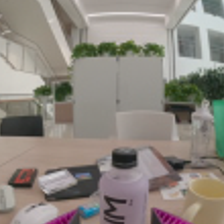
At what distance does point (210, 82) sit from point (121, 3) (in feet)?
17.299

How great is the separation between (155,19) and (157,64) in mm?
6211

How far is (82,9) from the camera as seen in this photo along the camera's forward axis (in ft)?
23.019

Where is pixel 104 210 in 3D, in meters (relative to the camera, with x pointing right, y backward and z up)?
(-0.009, -0.193, -0.119)

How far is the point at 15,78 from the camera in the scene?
409.3 centimetres

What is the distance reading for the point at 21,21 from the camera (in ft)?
14.783

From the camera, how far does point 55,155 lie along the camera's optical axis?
72.8cm

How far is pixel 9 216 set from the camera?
0.923ft

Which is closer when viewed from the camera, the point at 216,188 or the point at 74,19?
the point at 216,188

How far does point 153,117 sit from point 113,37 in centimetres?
773.8

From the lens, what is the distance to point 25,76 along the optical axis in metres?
4.640

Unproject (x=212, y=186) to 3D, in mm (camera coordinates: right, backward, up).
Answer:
(206, -296, -143)

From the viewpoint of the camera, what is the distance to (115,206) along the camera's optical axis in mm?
184

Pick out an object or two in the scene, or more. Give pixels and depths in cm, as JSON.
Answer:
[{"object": "yellow cup", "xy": [210, 188], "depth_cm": 29.7}, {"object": "pale pink bottle", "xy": [123, 210], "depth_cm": 18.2}]

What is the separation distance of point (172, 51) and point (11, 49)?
6.570m

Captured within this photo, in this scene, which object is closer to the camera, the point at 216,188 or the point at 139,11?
the point at 216,188

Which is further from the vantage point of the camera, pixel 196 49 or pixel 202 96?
pixel 196 49

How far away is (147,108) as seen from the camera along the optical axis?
118.61 inches
